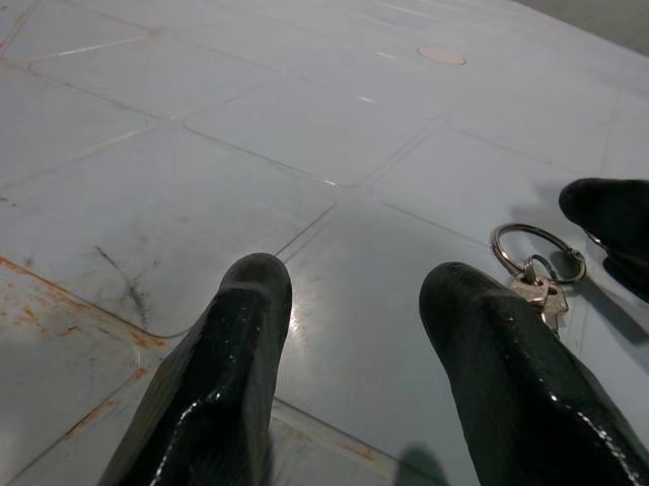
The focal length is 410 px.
Is the spot at pixel (131, 200) set back farther from the camera than the spot at pixel (203, 328)?
=> yep
How far from the camera would you say the spot at pixel (465, 435) is, in centimetres?
=> about 8.6 cm
Find the depth of the spot at pixel (491, 116). Measure in centimetres.
=> about 30.5 cm
I'd like the distance from the camera to the spot at pixel (313, 100). Measure in centimetres.
=> about 26.8 cm
